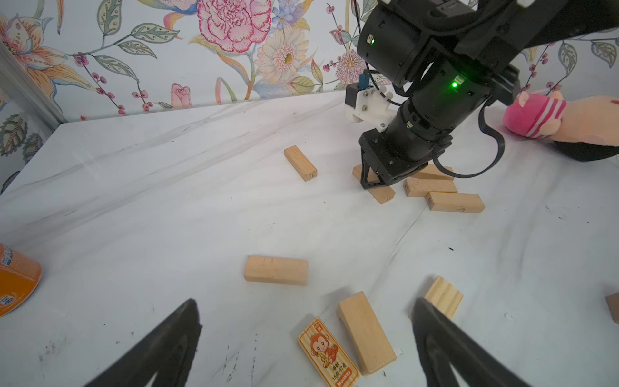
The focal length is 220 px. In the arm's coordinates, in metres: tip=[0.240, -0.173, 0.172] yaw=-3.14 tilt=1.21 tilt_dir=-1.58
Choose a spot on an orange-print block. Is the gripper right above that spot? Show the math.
Orange-print block: pixel (332, 362)
Going straight down, the gripper lands at: (302, 363)
Gap right in the picture ≈ 0.028 m
Gap up in the picture ≈ -0.001 m
Picture right, in the arm's axes = (cos(yaw), sin(yaw)) = (cos(-3.14), sin(-3.14)) = (-1.000, -0.002)
Picture up, in the arm's axes = (-sin(yaw), cos(yaw)) = (0.002, -1.000)
Move = gap right * picture right + gap up * picture up = 0.028 * (-1.000, -0.002) + (-0.001) * (0.002, -1.000) = (-0.028, 0.001) m
Target = tip + move = (0.240, -0.173) + (-0.028, 0.001) = (0.212, -0.172) m
Length of the move = sqrt((-0.028)^2 + 0.001^2) = 0.028 m
Lined up (within 0.02 m)? 0.028 >= 0.02, so no
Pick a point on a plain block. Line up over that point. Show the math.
Plain block: pixel (375, 351)
Going straight down, the gripper lands at: (302, 363)
Gap right in the picture ≈ 0.066 m
Gap up in the picture ≈ 0.004 m
Picture right, in the arm's axes = (cos(yaw), sin(yaw)) = (cos(-3.14), sin(-3.14)) = (-1.000, -0.002)
Picture up, in the arm's axes = (-sin(yaw), cos(yaw)) = (0.002, -1.000)
Move = gap right * picture right + gap up * picture up = 0.066 * (-1.000, -0.002) + 0.004 * (0.002, -1.000) = (-0.066, -0.004) m
Target = tip + move = (0.240, -0.173) + (-0.066, -0.004) = (0.174, -0.177) m
Length of the move = sqrt((-0.066)^2 + (-0.004)^2) = 0.066 m
Lined up before the move (within 0.02 m)? 0.066 >= 0.02, so no
